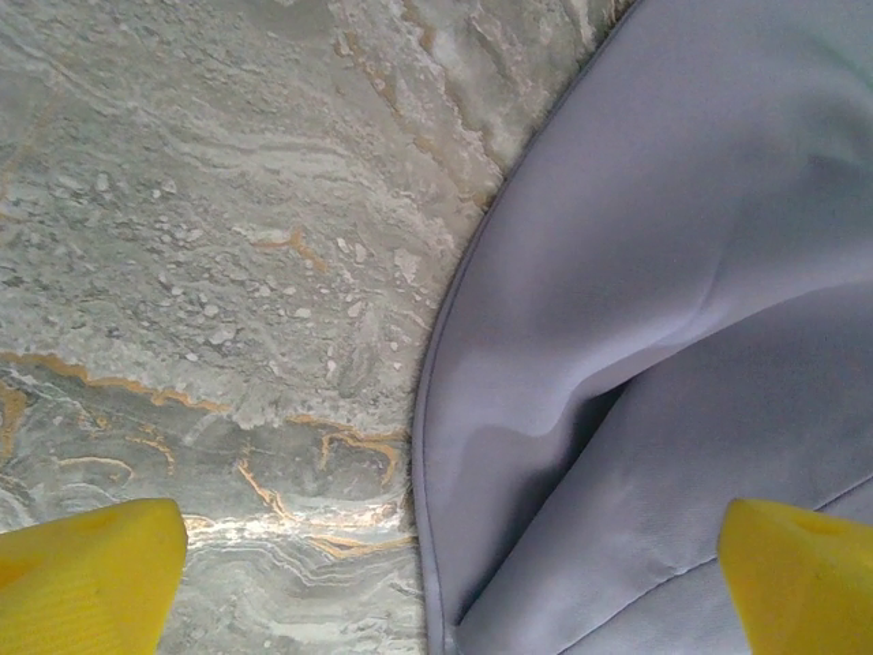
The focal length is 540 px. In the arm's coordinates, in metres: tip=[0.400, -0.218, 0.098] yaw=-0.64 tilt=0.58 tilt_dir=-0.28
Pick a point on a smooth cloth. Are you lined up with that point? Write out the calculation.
Smooth cloth: pixel (656, 314)
Going straight down, the gripper lands at: (310, 389)
Offset right in the image ≈ 0.121 m
Offset up in the image ≈ 0.013 m
Image right, in the arm's axes = (cos(yaw), sin(yaw)) = (cos(-0.64), sin(-0.64)) = (0.802, -0.597)
Image up, in the arm's axes = (-sin(yaw), cos(yaw)) = (0.597, 0.802)
Move = offset right × image right + offset up × image up = 0.121 × (0.802, -0.597) + 0.013 × (0.597, 0.802) = (0.105, -0.062) m
Goal = tip + move = (0.400, -0.218) + (0.105, -0.062) = (0.505, -0.280) m
Length of the move = √(0.105² + (-0.062)²) = 0.122 m
Lined up (within 0.02 m)? 0.122 ≥ 0.02, so no
